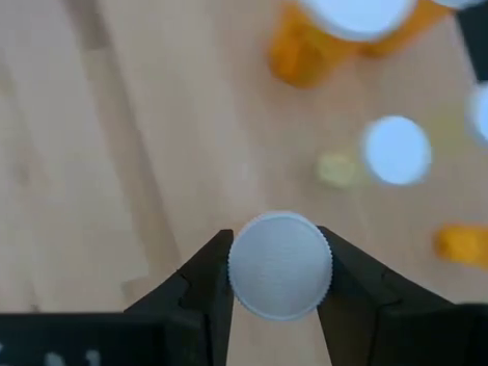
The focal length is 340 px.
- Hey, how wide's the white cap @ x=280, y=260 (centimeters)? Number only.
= 2.5
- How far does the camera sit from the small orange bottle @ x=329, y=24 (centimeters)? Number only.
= 11.9
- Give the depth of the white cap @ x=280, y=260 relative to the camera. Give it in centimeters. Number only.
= 8.6
